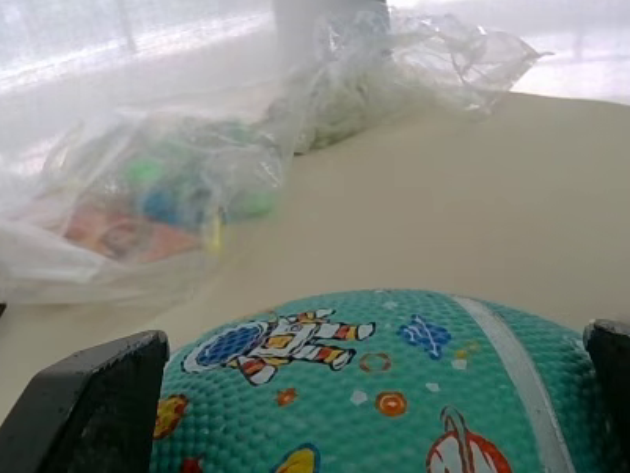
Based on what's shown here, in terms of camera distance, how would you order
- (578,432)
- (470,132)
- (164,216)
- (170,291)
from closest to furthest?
1. (578,432)
2. (170,291)
3. (164,216)
4. (470,132)

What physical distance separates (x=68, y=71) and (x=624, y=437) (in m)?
0.733

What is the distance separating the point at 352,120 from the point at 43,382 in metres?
0.631

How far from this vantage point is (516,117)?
2.228 ft

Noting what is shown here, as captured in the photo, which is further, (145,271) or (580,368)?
(145,271)

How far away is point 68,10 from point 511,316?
70.7cm

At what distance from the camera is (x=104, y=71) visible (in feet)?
2.417

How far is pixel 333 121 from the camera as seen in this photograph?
0.672 metres

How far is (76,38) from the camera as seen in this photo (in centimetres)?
70.7

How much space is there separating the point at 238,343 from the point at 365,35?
0.719 m

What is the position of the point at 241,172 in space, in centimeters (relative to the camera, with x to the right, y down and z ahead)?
(-6.7, -5.7, 56.6)

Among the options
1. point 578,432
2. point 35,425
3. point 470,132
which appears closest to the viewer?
point 35,425

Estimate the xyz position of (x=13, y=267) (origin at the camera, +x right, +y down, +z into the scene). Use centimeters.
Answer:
(-23.4, 2.5, 47.9)

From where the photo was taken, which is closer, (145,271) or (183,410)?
(183,410)

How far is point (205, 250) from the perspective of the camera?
0.488m

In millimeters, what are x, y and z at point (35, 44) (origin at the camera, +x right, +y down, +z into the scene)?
(-300, -204, 680)

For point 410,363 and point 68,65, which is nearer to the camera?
point 410,363

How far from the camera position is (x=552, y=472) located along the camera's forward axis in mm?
79

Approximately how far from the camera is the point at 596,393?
0.094 meters

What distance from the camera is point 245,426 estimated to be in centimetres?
8.8

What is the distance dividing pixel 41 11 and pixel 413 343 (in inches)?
27.66

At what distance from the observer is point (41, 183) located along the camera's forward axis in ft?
2.337

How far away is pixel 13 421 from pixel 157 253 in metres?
0.434
